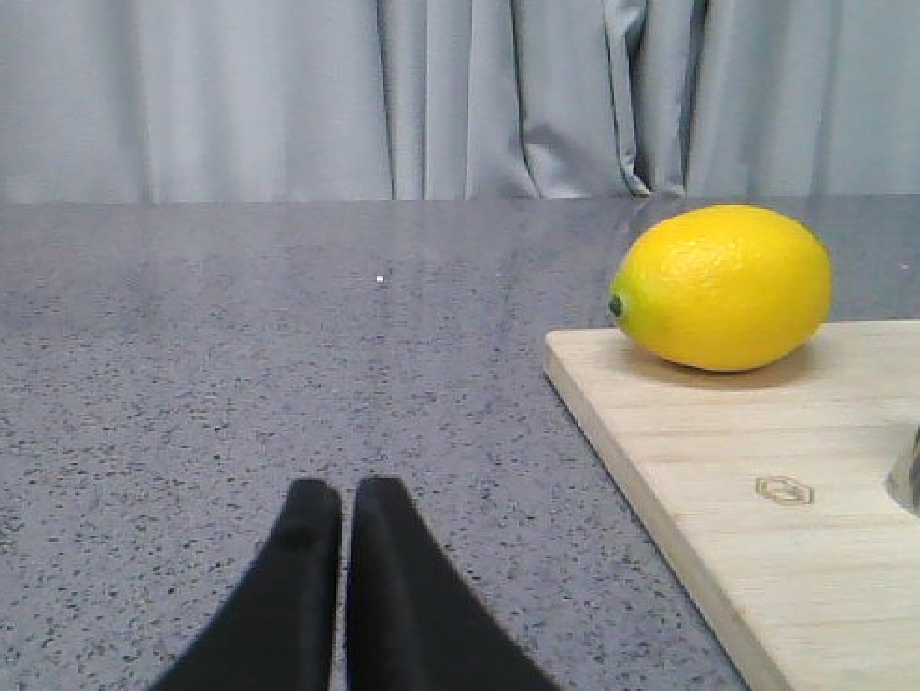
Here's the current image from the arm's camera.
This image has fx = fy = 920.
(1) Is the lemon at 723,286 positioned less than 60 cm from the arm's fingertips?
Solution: Yes.
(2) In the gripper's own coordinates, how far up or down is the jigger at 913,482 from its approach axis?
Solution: 8.4 cm down.
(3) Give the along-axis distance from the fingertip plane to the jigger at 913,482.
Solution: ~14.3 cm.
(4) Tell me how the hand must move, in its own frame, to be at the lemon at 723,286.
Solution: 14.3 cm to the right, 5.0 cm down, 22.2 cm forward.
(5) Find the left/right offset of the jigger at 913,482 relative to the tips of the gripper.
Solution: 17.3 cm to the right.
